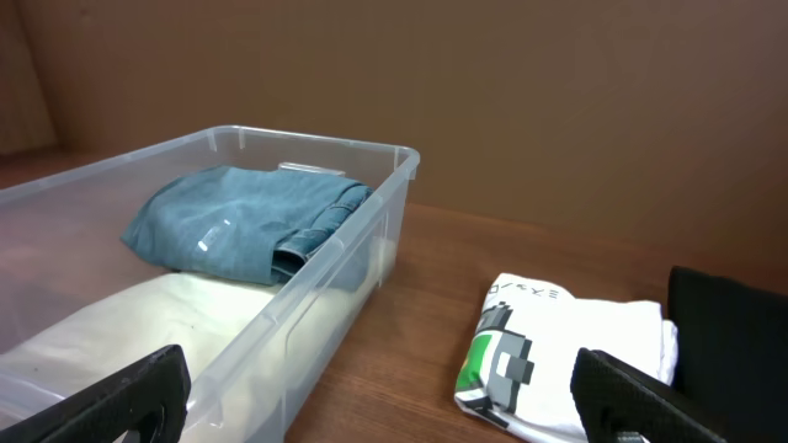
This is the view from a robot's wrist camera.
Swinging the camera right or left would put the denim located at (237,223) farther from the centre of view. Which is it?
right
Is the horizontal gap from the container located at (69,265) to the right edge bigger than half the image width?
yes
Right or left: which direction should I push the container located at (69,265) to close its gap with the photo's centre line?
right
